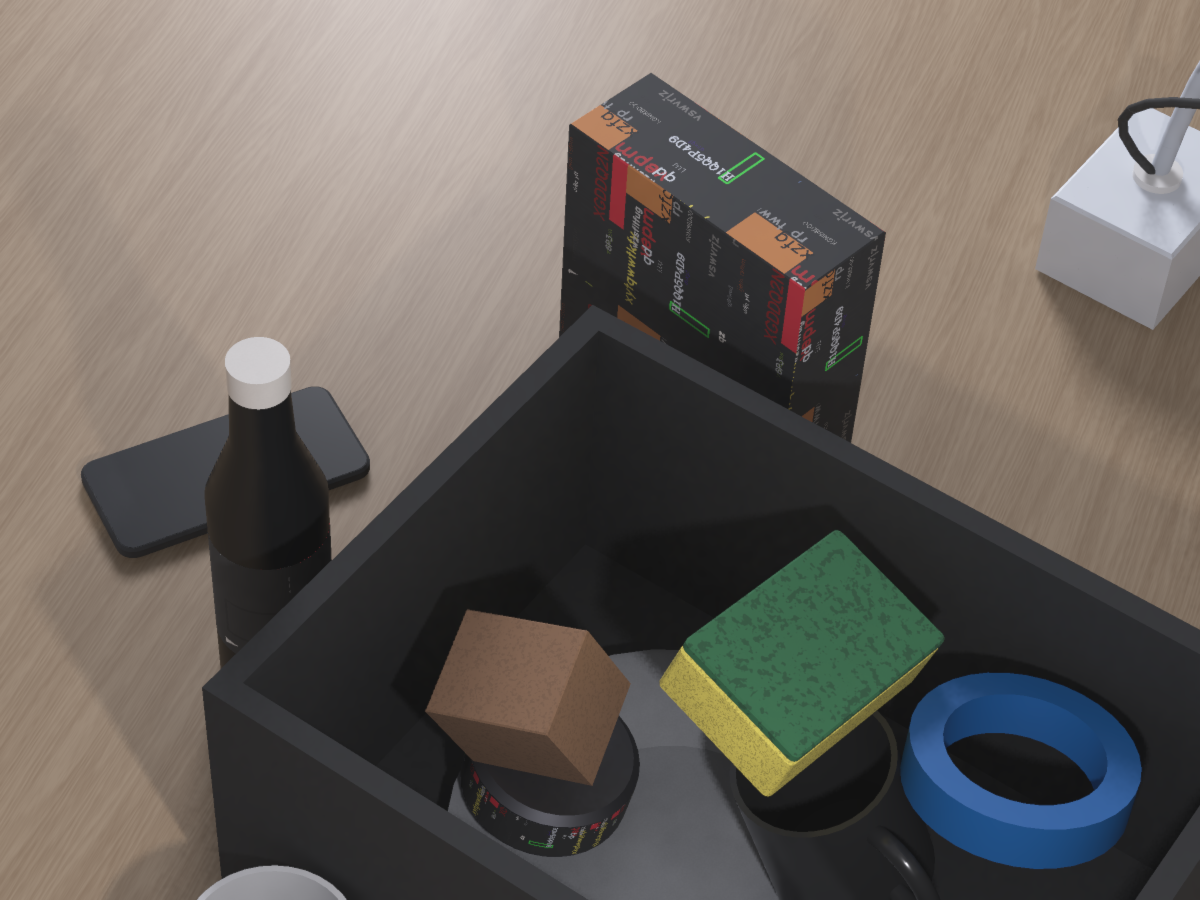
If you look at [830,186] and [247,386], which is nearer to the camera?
[247,386]

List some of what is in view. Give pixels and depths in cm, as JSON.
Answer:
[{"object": "bottle", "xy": [262, 499], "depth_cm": 133.6}]

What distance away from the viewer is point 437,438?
1.580 meters

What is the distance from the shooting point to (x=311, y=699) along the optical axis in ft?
4.335

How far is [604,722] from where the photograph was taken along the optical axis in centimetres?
133.5

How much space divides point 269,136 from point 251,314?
0.504 ft

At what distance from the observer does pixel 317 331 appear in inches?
64.20

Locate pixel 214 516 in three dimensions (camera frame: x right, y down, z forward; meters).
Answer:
(-0.185, 0.032, 1.353)

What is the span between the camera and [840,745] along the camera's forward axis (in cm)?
136.3

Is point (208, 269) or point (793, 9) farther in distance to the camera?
point (793, 9)

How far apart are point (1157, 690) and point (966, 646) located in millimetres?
106

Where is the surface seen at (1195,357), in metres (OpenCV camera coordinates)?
(0.349, -0.054, 1.648)

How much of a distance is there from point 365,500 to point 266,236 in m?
0.217

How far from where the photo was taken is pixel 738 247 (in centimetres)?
141.4

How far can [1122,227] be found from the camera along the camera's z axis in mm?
1629

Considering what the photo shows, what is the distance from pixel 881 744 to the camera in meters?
1.339

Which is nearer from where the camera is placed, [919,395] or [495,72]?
[919,395]

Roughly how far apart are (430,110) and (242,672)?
598mm
